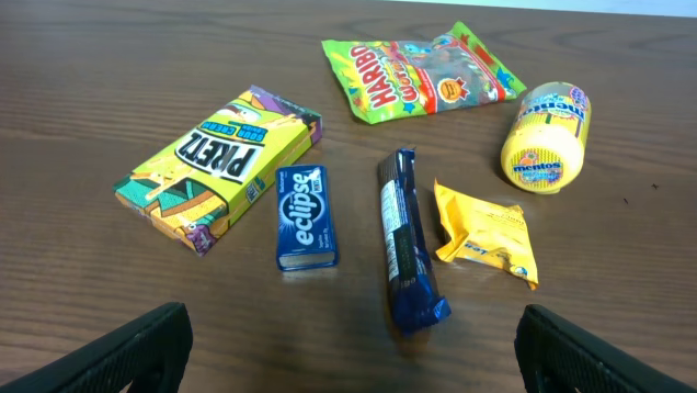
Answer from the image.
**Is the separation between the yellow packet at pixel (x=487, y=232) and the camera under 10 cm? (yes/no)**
No.

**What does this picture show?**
It shows several packaged sweets and snacks spread out on a dark wooden surface, with two black gripper fingers at the bottom edge.

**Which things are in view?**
A Pretz box, an Eclipse tin, a Haribo bag, a dark blue wrapped bar, a small yellow packet, a Mentos container and two black gripper fingers on a wooden surface.

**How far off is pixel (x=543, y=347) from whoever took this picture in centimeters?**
Around 8.2 cm.

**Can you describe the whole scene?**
Six packaged snacks and sweets lie on a dark brown wood-grain surface, including a Pretz box, an Eclipse tin and a Haribo bag. A dark blue wrapped bar, a small yellow packet and a Mentos container are towards the middle and right. Two black gripper fingers reach in from the lower corners.

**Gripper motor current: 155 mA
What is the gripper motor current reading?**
The gripper motor current is 155 mA.

